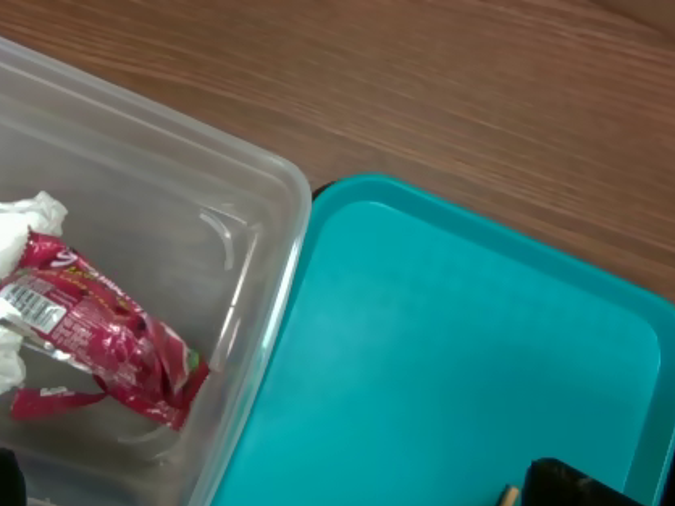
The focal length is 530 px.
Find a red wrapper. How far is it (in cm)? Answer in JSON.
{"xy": [70, 304], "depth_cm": 25.2}
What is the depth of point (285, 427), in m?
0.334
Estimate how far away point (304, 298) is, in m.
0.339
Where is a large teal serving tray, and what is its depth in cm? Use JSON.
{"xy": [475, 356], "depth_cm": 35.7}
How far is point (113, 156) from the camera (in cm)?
31.9
